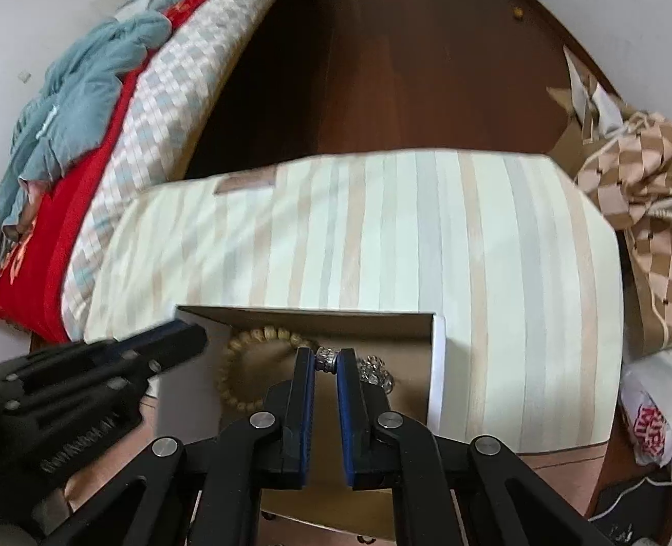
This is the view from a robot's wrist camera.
### what depth is the spot at pixel <273, 147> at
In centimetres, please.
The spot at pixel <273, 147> lies at roughly 97.9 centimeters from the camera.

### Is the spot at pixel <202, 429> nearer the camera than the spot at pixel <66, 241> is?
yes

### Quick one: depth of the spot at pixel <165, 355> in centimetres?
In camera coordinates, the spot at pixel <165, 355> has a depth of 13.4 centimeters.

### What's nearer the camera in this picture, the spot at pixel <203, 120> or the spot at pixel <316, 266>?
Looking at the spot at pixel <203, 120> and the spot at pixel <316, 266>, what sits nearer the lens is the spot at pixel <316, 266>.

### The spot at pixel <183, 247>: less than 70 centimeters from camera?
yes

